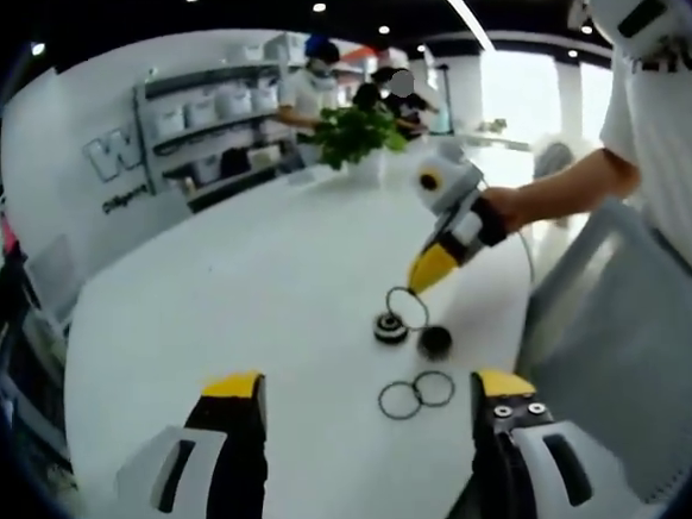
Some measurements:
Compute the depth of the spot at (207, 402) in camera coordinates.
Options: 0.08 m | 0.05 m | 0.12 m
0.08 m
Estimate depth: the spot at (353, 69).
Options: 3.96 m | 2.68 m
2.68 m
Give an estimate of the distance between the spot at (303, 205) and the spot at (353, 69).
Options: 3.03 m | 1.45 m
3.03 m
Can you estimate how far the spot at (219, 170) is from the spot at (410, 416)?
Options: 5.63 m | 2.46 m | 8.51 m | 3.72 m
2.46 m
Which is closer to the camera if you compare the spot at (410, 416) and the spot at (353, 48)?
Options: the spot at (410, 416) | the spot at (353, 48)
the spot at (410, 416)
